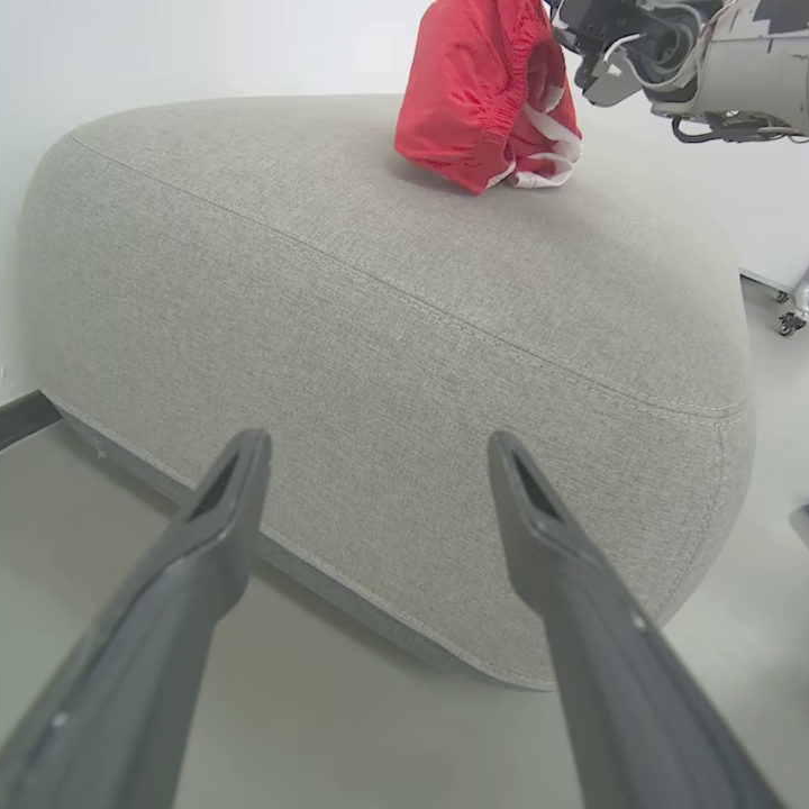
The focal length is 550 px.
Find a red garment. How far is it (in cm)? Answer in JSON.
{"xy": [476, 133], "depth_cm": 33.2}
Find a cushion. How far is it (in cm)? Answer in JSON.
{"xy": [276, 288], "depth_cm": 33.3}
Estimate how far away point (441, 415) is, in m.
0.315
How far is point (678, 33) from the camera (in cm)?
35.1
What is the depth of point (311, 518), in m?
0.387
